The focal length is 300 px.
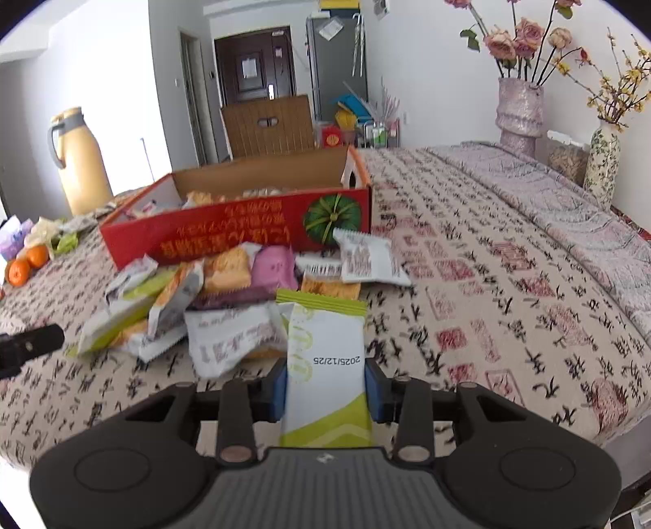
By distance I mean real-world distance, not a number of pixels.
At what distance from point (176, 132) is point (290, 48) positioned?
2.494 meters

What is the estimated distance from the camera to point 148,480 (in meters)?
0.043

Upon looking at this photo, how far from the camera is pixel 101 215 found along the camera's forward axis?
22.25 inches

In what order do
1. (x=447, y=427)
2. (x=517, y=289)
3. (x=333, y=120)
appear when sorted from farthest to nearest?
(x=333, y=120) > (x=517, y=289) > (x=447, y=427)

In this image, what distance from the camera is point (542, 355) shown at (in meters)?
0.188

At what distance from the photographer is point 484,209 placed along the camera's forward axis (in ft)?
1.311

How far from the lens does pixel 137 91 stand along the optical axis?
75.97 inches

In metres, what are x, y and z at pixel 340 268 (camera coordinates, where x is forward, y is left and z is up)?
(0.272, -0.013, 0.023)

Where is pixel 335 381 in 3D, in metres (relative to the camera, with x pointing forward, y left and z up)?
(0.115, -0.004, -0.034)

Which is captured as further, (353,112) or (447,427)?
(353,112)

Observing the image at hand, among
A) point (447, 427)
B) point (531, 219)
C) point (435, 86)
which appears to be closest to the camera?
point (447, 427)

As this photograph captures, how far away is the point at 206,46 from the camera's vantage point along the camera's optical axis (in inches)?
119.74

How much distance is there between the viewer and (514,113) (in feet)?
1.781

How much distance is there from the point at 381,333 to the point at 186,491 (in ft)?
0.640

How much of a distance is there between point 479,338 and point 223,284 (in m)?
0.208

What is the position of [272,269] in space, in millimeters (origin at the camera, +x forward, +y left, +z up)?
(267, 48, 22)

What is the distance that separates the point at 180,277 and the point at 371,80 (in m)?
3.030

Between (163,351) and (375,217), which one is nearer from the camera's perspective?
(163,351)

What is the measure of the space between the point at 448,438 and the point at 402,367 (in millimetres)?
60

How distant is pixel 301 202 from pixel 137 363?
0.213m

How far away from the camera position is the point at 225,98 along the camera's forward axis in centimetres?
387.8

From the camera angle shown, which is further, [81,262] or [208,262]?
[81,262]

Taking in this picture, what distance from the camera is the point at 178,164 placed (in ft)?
8.754
